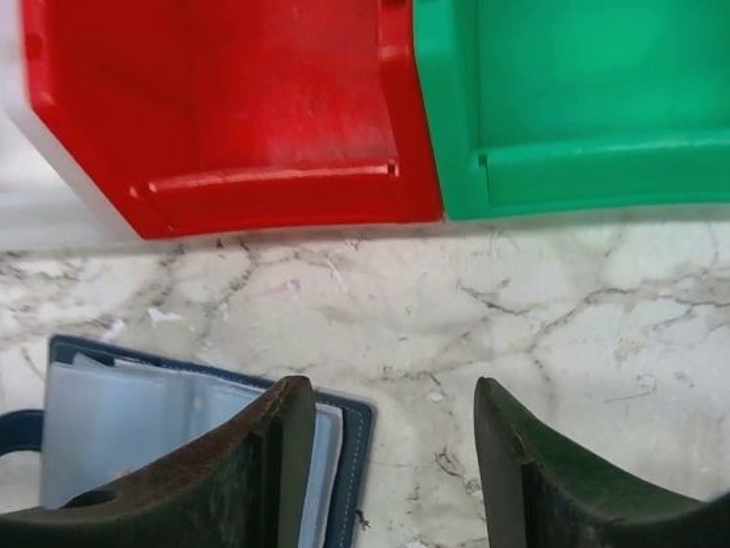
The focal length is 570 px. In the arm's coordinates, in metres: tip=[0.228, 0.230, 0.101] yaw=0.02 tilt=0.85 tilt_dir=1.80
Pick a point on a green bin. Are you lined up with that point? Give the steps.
Green bin: at (607, 101)
Where the gripper would land, going straight down: (448, 355)
Offset right in the image ≈ 0.061 m
Offset up in the image ≈ 0.096 m
Image right, in the arm's axes = (cos(yaw), sin(yaw)) = (cos(0.02), sin(0.02)) = (1.000, 0.020)
Image up, in the arm's axes = (-sin(yaw), cos(yaw)) = (-0.020, 1.000)
Move = offset right * image right + offset up * image up = 0.061 * (1.000, 0.020) + 0.096 * (-0.020, 1.000) = (0.059, 0.097) m
New position = tip + move = (0.228, 0.230) + (0.059, 0.097) = (0.287, 0.327) m
Distance to move = sqrt(0.059^2 + 0.097^2) = 0.114 m
Lined up (within 0.02 m)? 0.114 >= 0.02, so no
